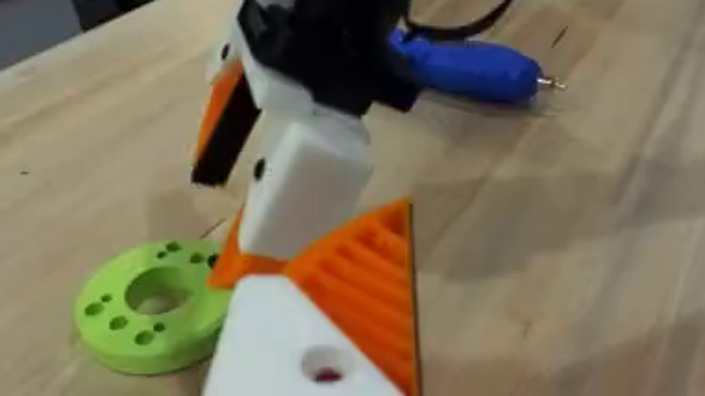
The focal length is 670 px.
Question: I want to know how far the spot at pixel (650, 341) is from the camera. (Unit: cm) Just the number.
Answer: 35.7

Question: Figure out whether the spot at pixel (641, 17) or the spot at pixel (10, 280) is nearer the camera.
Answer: spot at pixel (10, 280)

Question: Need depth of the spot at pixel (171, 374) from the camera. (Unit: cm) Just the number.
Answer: 36.1

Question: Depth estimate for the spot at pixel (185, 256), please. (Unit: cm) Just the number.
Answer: 40.3

